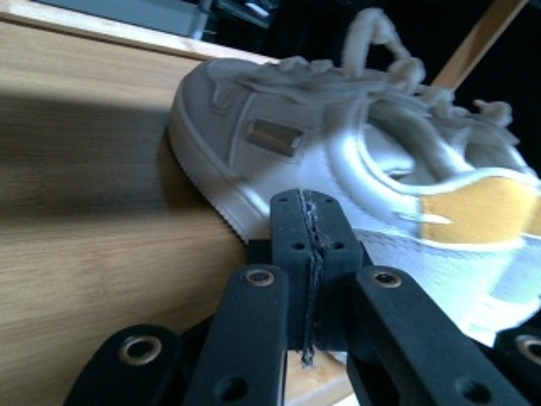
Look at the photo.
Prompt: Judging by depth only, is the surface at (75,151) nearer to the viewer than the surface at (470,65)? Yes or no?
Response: yes

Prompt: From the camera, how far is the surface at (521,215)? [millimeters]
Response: 114 millimeters

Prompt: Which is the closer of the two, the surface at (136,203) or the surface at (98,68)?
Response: the surface at (136,203)

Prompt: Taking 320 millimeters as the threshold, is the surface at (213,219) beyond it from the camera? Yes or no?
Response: no

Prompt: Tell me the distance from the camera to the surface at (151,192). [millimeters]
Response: 143 millimeters

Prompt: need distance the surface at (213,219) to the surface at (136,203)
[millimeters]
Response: 30 millimeters

